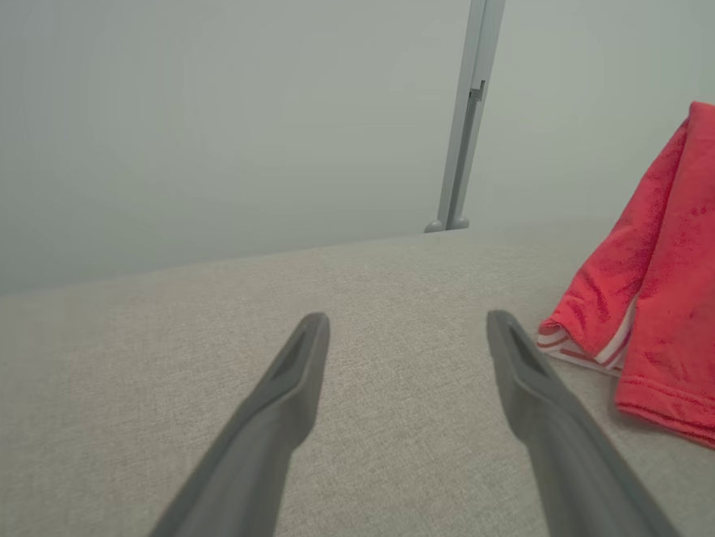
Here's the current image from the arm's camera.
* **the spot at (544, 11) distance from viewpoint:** 70 cm.
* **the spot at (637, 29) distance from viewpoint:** 79 cm.
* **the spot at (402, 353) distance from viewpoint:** 26 cm.
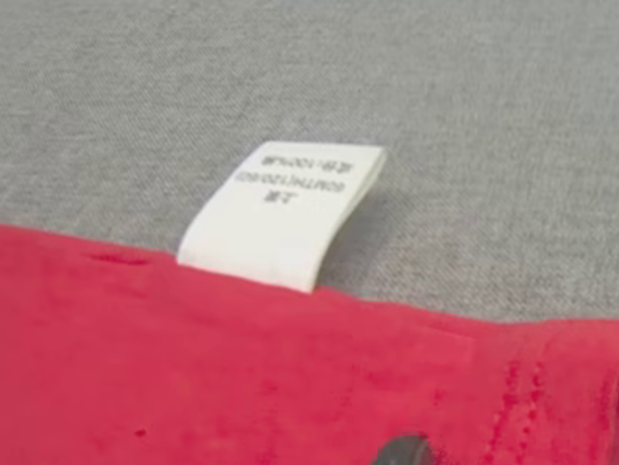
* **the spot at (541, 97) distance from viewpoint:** 17 cm.
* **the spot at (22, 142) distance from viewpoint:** 22 cm.
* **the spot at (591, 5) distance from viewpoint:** 19 cm.
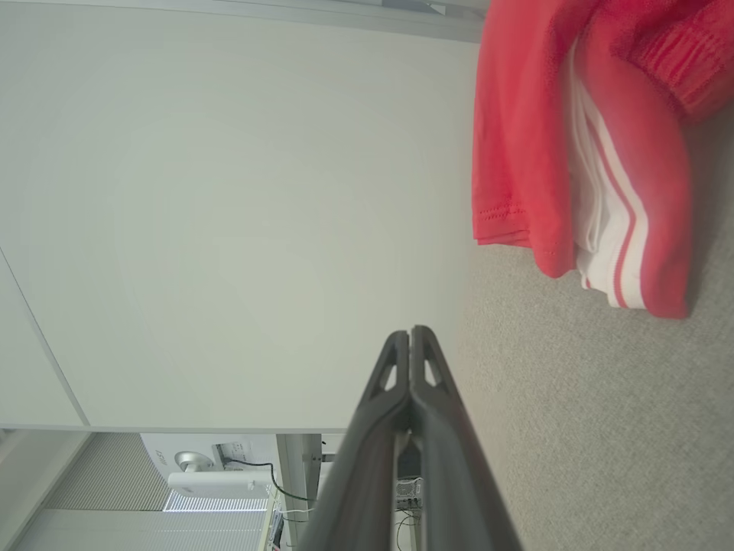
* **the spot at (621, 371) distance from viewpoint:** 17 cm.
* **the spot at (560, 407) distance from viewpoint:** 22 cm.
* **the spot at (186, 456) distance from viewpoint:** 125 cm.
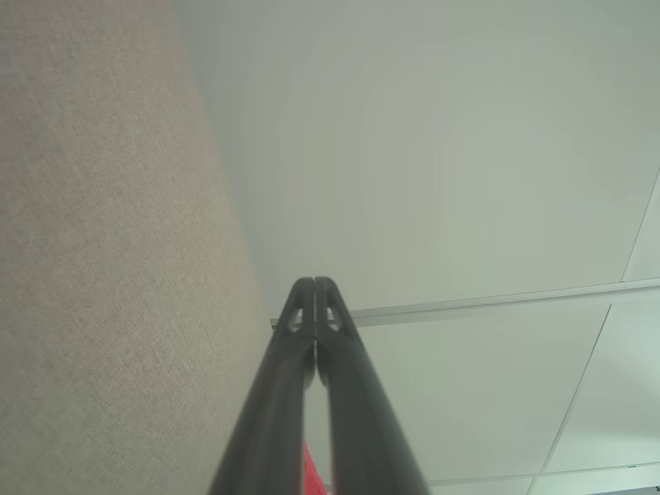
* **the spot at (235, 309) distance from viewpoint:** 39 cm.
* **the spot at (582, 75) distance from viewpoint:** 51 cm.
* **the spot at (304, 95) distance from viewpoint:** 54 cm.
